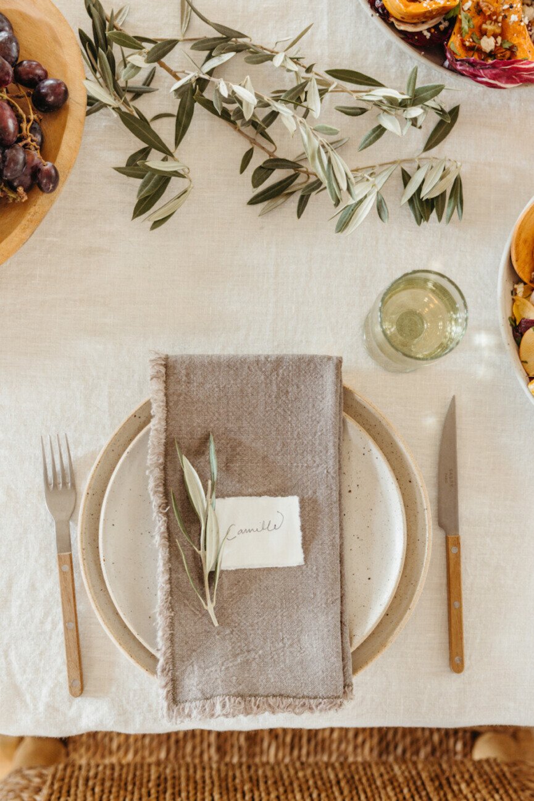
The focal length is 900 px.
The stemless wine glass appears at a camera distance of 0.727 m.
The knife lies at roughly 0.730 m from the camera.
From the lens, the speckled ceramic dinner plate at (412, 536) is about 0.696 m away.
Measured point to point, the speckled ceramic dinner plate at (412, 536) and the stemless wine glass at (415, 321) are 0.171 m apart.
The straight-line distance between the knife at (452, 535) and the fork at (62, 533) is 0.313 m.
